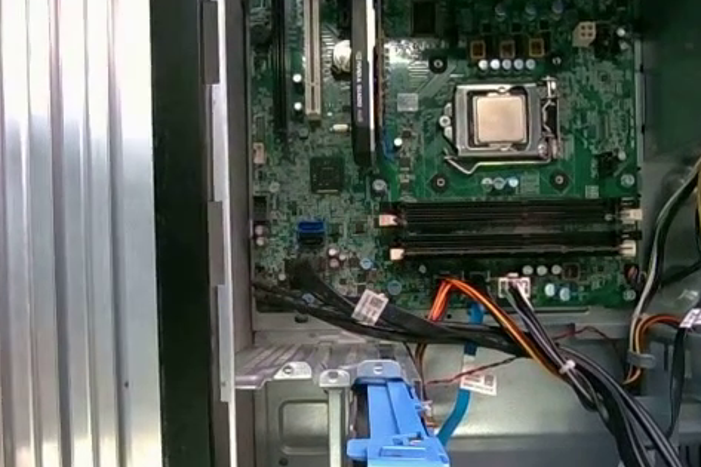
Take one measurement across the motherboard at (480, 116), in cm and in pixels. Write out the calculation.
Physical span ~ 24.2 cm
Edge pixels: (251, 116), (635, 116)
Span in the image = 635 - 251 = 384 px
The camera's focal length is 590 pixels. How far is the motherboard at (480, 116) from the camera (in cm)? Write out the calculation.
Depth = focal length * physical span / span in the image = 590 * 24.2 / 384 = 37.2 cm
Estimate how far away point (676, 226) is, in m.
0.375
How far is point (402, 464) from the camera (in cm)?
13.0
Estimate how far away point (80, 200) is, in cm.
39.3
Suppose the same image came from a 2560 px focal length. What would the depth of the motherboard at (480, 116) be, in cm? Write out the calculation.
Depth = focal length * physical span / span in the image = 2560 * 24.2 / 384 = 161.3 cm
